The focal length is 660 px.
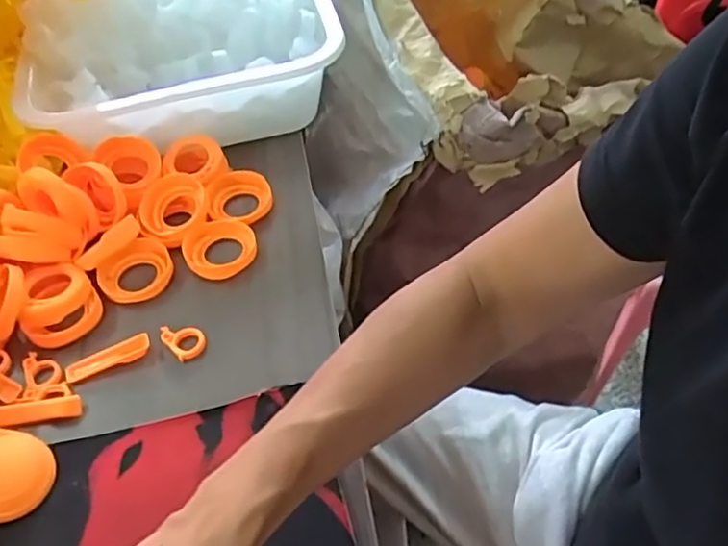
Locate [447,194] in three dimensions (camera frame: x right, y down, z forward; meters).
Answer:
(0.096, -0.090, 0.751)

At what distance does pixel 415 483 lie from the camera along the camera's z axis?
21.20 inches

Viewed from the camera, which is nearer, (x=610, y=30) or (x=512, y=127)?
(x=512, y=127)

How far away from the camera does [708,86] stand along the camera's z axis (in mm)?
256

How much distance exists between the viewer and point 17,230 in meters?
0.50

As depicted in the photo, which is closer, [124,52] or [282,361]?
[282,361]

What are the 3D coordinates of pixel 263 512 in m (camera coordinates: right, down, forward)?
(-0.045, 0.108, 0.295)

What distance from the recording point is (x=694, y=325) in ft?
0.93

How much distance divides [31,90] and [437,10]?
497 mm

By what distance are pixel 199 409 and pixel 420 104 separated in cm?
37.5

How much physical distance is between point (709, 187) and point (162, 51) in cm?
51.1

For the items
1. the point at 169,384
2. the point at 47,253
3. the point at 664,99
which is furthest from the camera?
the point at 47,253

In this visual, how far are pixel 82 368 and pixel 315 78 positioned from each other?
1.016ft

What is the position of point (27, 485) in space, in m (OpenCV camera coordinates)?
(-0.209, 0.132, 0.406)

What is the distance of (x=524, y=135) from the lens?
2.063 ft

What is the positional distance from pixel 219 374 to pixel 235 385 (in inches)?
0.69

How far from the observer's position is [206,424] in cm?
43.5

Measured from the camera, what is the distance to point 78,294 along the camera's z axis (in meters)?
0.50

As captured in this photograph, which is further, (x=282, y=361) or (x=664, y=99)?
(x=282, y=361)

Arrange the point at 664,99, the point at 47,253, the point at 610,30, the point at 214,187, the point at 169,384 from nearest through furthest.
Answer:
the point at 664,99
the point at 169,384
the point at 47,253
the point at 214,187
the point at 610,30

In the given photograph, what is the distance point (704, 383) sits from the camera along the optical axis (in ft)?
0.88

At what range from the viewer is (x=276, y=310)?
19.82 inches

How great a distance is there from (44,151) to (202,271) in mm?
196
